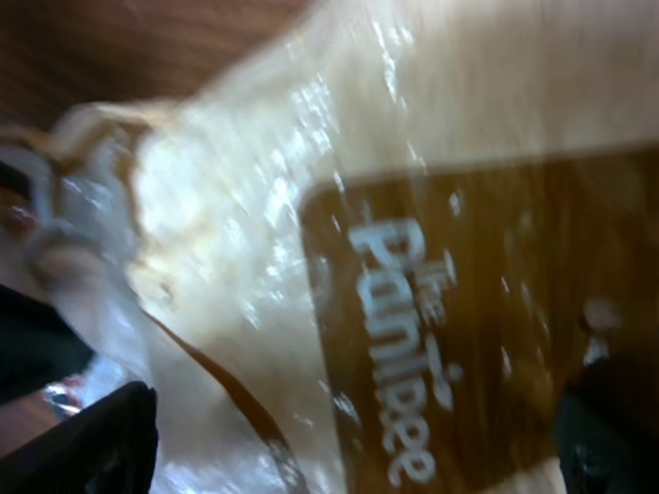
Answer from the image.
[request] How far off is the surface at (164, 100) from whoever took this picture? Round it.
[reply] 14 centimeters
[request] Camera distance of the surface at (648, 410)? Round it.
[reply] 9 centimeters
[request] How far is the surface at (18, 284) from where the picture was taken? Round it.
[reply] 16 centimeters
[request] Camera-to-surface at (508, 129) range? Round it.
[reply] 9 centimeters
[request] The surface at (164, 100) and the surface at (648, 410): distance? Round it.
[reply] 15 centimeters
